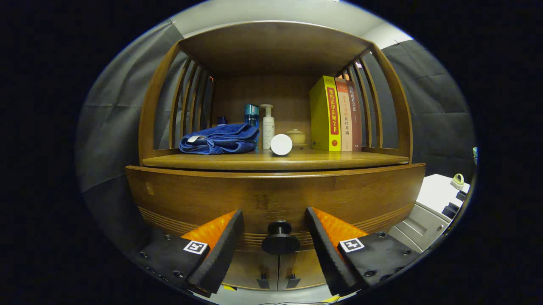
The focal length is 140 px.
**Question:** Distance from camera: which is greater, the blue towel seen at (x=220, y=139) or the black knob seen at (x=280, y=239)?
**Answer:** the blue towel

**Question:** Between point (x=345, y=146) and the wooden cabinet seen at (x=275, y=127), which is at greater depth?
**Answer:** the wooden cabinet seen at (x=275, y=127)

**Question:** Guess how far point (x=296, y=85) is from the lens.
**Answer:** 50.8 cm

**Question:** Give me the difference in range between point (x=248, y=157) and point (x=296, y=167), the first being farther.
**Answer:** 4.6 cm

**Question:** What depth does the camera see point (x=281, y=189) at?
**Answer:** 16.0 cm

